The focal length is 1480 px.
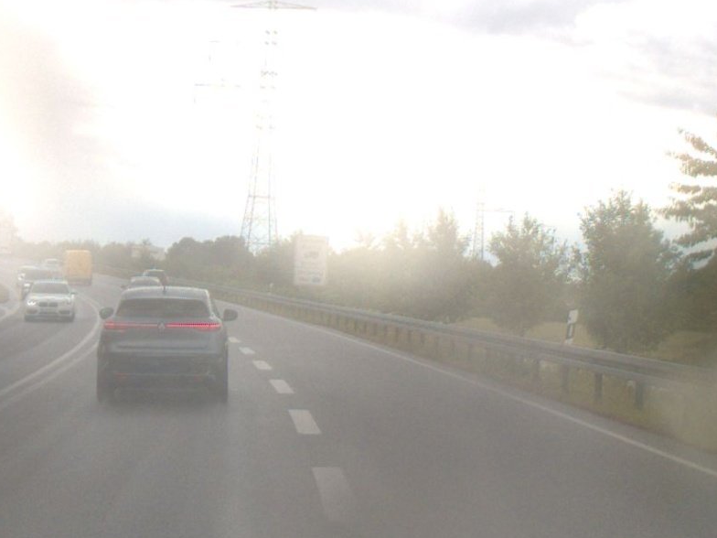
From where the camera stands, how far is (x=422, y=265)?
59980 millimetres

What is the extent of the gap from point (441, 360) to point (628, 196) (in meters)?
10.3

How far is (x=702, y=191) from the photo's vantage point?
99.5 ft

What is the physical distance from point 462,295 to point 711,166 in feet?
94.5

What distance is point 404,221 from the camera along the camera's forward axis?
70282 millimetres

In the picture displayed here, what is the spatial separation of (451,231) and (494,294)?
10.8m

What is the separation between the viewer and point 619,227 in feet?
129

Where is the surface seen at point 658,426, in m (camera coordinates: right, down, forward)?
(3.44, 1.73, 17.12)

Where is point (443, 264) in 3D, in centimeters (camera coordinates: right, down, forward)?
(336, -15, 5924)

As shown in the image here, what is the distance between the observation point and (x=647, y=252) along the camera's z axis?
39856 millimetres

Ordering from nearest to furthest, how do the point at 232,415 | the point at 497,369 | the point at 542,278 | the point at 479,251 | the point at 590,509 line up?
the point at 590,509 → the point at 232,415 → the point at 497,369 → the point at 542,278 → the point at 479,251

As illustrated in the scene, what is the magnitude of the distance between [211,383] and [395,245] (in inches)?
2018

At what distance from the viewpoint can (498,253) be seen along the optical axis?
4971 centimetres

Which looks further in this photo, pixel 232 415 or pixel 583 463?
pixel 232 415

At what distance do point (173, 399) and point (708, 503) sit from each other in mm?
8858

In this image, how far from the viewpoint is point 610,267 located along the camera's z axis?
38.8 metres

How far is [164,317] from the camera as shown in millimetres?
18424

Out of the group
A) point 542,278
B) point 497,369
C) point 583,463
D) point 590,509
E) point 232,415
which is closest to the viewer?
point 590,509

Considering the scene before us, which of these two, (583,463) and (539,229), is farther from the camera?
(539,229)

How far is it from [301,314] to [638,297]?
25.0 metres

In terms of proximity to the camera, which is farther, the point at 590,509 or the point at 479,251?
the point at 479,251

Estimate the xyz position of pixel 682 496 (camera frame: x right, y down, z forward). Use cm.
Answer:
(245, 164, 1128)

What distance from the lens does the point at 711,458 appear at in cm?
1395
